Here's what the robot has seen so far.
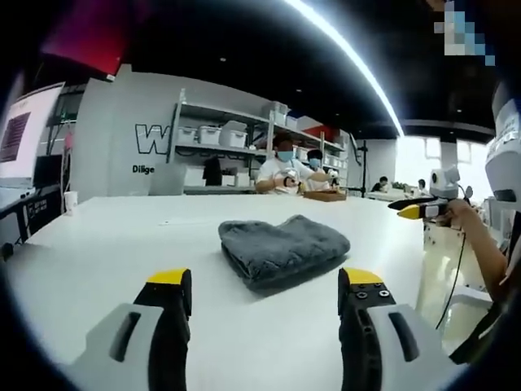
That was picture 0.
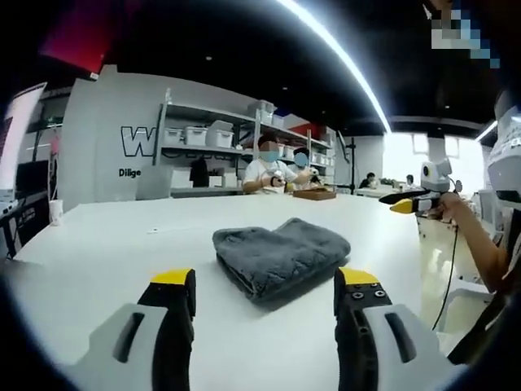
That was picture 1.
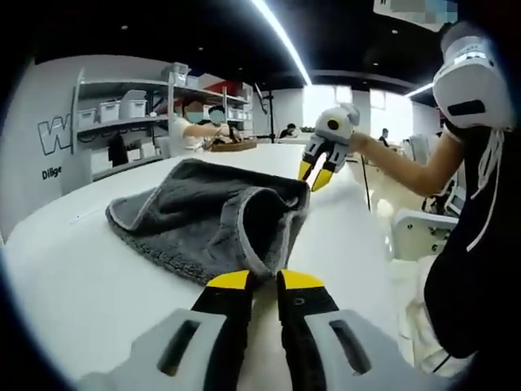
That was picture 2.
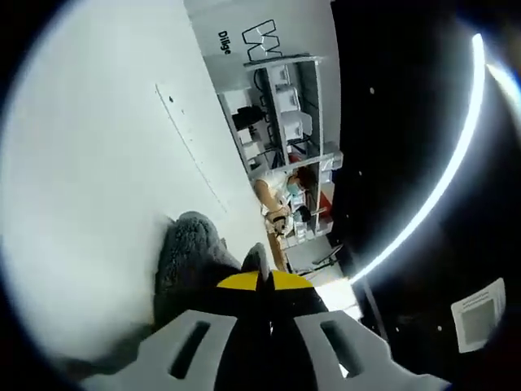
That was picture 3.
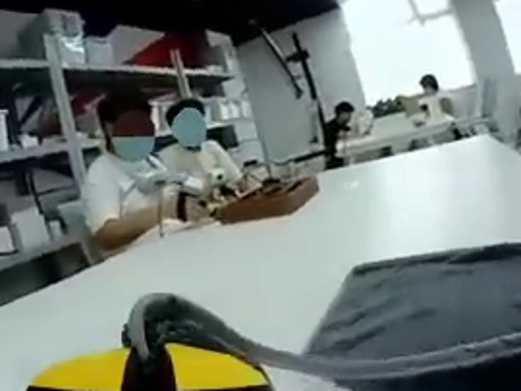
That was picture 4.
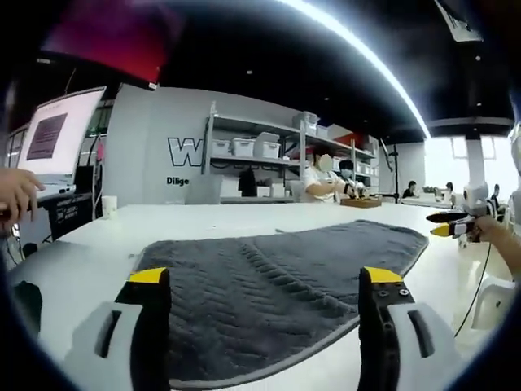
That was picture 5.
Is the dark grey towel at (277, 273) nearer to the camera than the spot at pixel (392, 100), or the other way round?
the dark grey towel at (277, 273)

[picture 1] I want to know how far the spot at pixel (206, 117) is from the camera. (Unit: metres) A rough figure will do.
2.4 meters

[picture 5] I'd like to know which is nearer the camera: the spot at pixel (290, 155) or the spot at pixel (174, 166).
the spot at pixel (174, 166)

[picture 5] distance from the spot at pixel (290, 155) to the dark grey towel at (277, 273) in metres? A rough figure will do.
3.3 meters

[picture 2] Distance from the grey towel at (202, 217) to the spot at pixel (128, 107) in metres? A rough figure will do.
2.3 meters

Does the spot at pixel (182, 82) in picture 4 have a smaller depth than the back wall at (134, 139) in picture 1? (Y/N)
N

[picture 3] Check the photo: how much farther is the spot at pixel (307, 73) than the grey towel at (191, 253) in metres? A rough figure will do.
1.6 meters

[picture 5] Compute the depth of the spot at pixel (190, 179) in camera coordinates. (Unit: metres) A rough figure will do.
2.0 meters

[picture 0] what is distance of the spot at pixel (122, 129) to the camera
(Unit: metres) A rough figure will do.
1.8 meters

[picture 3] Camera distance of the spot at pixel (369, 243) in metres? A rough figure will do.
3.4 meters

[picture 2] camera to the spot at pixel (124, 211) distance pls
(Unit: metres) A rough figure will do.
0.2 meters

